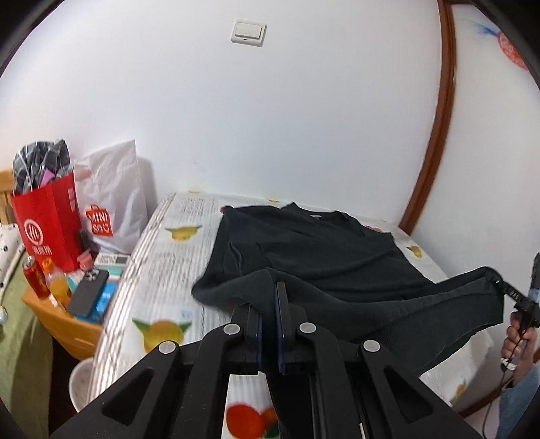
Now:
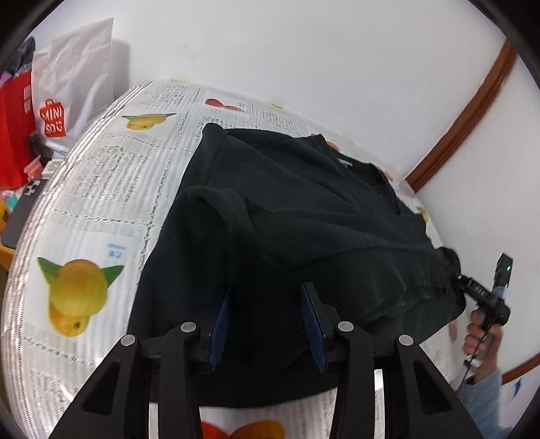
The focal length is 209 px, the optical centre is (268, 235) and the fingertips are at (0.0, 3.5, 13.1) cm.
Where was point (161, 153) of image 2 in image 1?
[200, 256]
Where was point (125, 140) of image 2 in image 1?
[173, 248]
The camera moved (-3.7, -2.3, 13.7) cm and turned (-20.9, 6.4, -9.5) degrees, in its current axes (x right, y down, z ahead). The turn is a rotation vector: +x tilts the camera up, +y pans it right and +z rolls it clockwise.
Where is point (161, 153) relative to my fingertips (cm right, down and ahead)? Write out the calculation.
Match in image 1: (200, 256)
Lens distortion: too large to triangulate
Depth by eye: about 20.6 cm
Right of the camera: about -12.4 cm
Down from the camera: about -9.6 cm
Offset = (right, down, depth) - fingertips = (-12.4, -9.6, 20.6) - (0.0, 3.5, 13.1) = (-12.4, -13.1, 7.5) cm
Between the fingers? no
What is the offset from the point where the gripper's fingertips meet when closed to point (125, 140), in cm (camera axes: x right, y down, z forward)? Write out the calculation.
Match in image 1: (173, 248)
Lens distortion: too large to triangulate
Depth by eye: about 19.2 cm
Right of the camera: about -17.5 cm
Down from the camera: about -11.7 cm
Offset = (right, down, depth) - fingertips = (-17.5, -11.7, 19.2) - (0.0, 3.5, 13.1) = (-17.5, -15.2, 6.1) cm
Between the fingers? no
